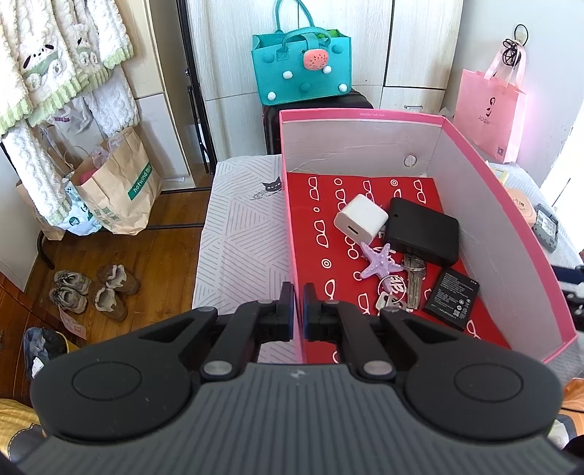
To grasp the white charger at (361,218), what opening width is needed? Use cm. 4.2 centimetres.
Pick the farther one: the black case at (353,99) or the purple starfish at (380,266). The black case.
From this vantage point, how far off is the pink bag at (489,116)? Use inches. 28.5 inches.
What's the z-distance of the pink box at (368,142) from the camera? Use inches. 11.9 inches.
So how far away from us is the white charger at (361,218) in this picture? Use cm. 26.1 centimetres.
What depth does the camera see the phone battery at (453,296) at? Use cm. 23.2 centimetres.
